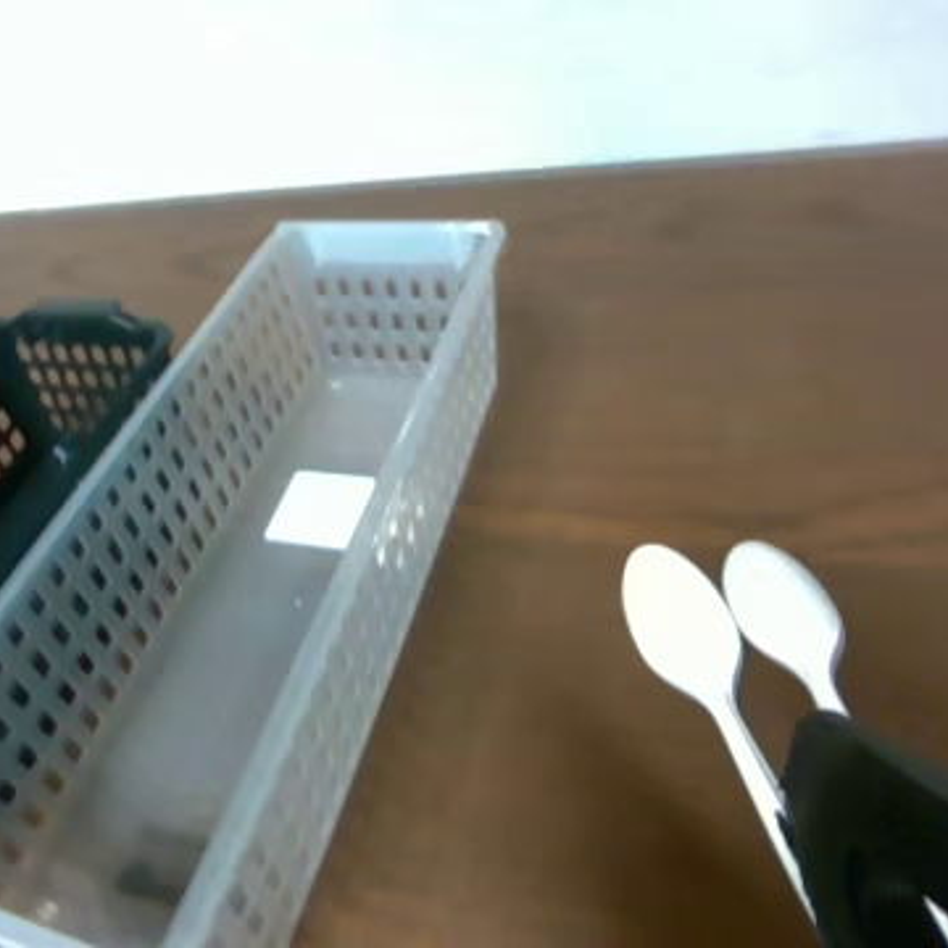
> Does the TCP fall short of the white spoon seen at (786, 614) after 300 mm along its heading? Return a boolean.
False
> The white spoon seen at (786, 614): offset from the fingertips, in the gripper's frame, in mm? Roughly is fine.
160 to the right, 116 down, 205 forward
